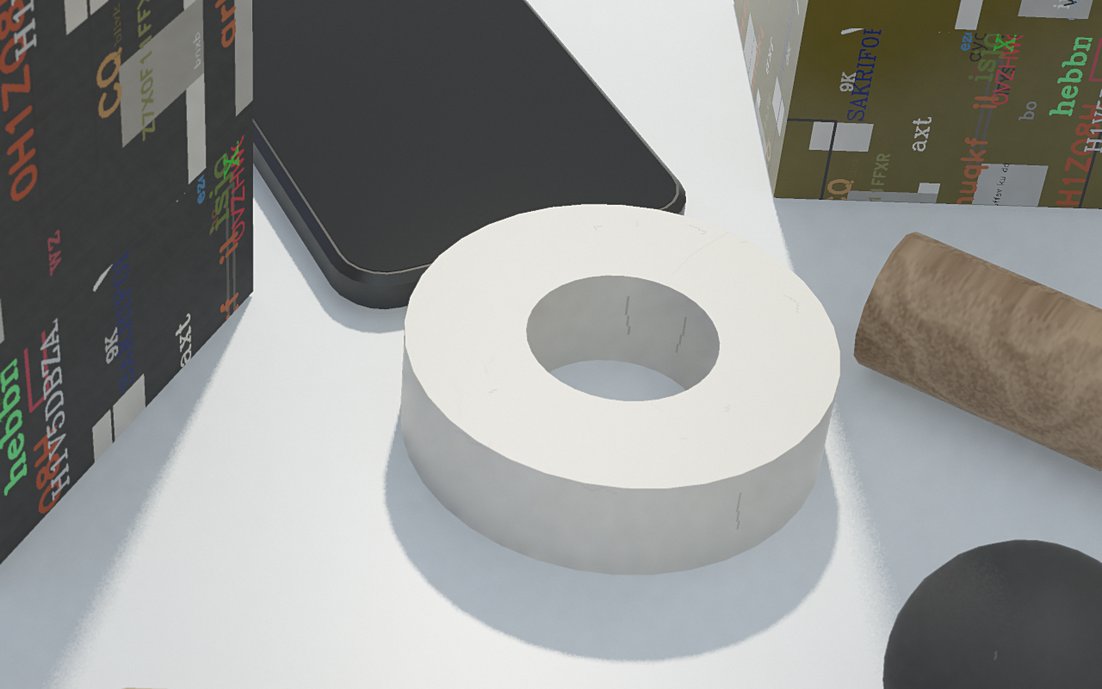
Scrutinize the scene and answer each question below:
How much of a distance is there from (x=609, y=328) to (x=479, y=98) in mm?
70

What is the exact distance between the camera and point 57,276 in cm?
34.3

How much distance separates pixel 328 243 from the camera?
41.2 centimetres

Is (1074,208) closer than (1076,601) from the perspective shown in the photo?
No

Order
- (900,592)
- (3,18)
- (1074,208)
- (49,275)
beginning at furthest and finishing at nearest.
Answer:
(1074,208) > (900,592) > (49,275) > (3,18)

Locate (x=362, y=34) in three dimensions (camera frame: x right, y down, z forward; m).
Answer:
(-0.038, -0.062, 0.464)

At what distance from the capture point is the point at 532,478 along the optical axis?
35.7cm

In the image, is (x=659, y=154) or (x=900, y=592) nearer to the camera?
(x=900, y=592)

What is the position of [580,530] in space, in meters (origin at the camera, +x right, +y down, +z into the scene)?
(0.005, 0.029, 0.361)

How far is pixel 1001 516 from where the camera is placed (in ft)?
1.26

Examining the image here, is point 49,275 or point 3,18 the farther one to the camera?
point 49,275

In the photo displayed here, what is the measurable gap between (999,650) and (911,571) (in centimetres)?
6.1

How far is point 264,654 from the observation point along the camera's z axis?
13.71 inches

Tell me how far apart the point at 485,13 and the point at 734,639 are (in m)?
0.17

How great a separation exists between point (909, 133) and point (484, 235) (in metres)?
0.09

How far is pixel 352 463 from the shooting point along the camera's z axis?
38.1 centimetres

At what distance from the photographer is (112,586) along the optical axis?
356 mm

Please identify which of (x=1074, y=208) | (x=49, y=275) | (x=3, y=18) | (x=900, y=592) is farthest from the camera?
(x=1074, y=208)

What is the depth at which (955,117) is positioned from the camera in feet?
1.43

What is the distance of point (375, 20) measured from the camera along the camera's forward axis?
46.8cm

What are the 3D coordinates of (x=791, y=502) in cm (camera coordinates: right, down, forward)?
(3.9, 2.6, 37.6)

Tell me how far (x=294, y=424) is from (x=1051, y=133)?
0.16 meters

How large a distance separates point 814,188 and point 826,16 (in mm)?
38
